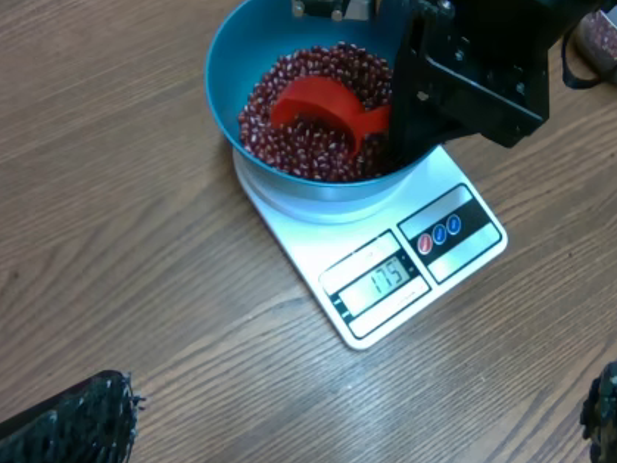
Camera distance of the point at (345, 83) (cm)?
36.5 centimetres
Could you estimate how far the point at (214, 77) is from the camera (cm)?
31.6 centimetres
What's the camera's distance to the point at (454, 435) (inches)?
12.8 inches
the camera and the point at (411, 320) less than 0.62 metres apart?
Yes
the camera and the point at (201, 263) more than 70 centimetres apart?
No
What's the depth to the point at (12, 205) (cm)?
39.3 centimetres
